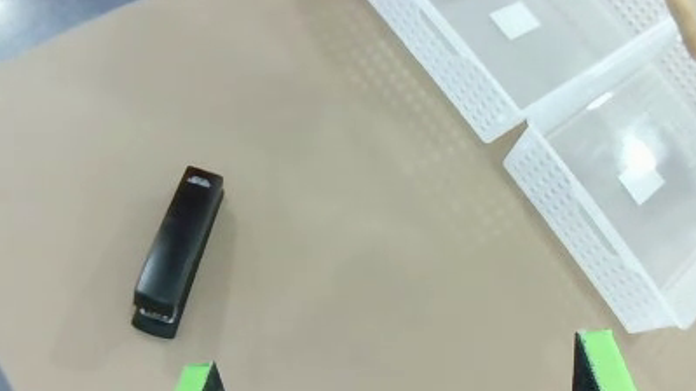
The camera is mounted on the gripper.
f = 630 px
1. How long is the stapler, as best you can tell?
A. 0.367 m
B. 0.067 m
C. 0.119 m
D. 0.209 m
C
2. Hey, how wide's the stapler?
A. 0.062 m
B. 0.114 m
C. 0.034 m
C
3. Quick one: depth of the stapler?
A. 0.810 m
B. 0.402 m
B
